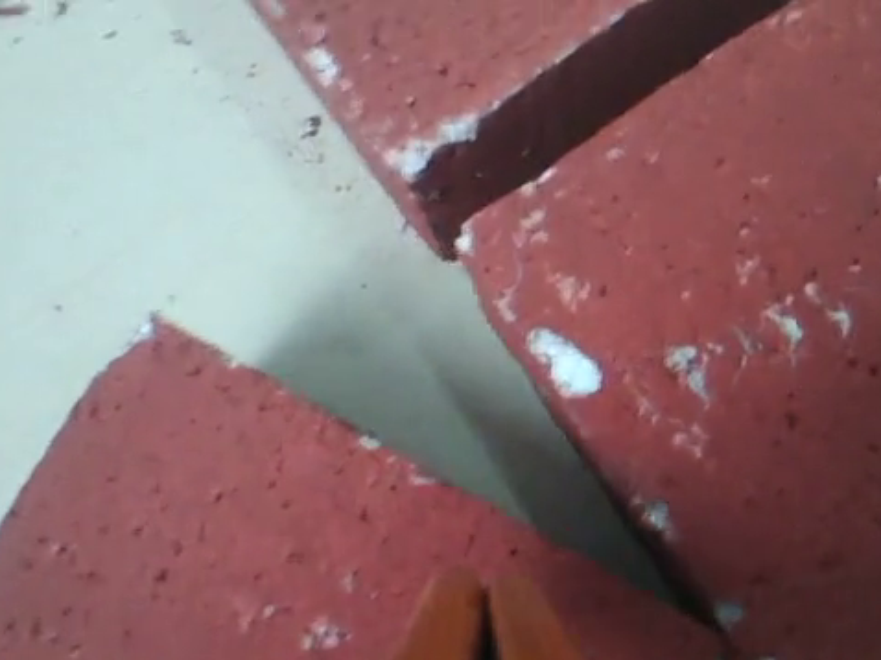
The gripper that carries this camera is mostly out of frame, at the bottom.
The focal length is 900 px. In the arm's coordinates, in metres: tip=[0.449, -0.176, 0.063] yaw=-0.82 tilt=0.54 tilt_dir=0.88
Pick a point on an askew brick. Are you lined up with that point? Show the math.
Askew brick: pixel (778, 295)
Going straight down, the gripper lands at: (498, 629)
Error right in the picture ≈ 0.047 m
Error up in the picture ≈ 0.055 m
Picture right, in the arm's axes = (cos(yaw), sin(yaw)) = (cos(-0.82), sin(-0.82)) = (0.682, -0.731)
Picture up, in the arm's axes = (-sin(yaw), cos(yaw)) = (0.731, 0.682)
Move = error right * picture right + error up * picture up = 0.047 * (0.682, -0.731) + 0.055 * (0.731, 0.682) = (0.072, 0.003) m
Goal = tip + move = (0.449, -0.176) + (0.072, 0.003) = (0.521, -0.173) m
Distance to move = sqrt(0.072^2 + 0.003^2) = 0.072 m
Lined up (within 0.02 m)? 0.072 >= 0.02, so no
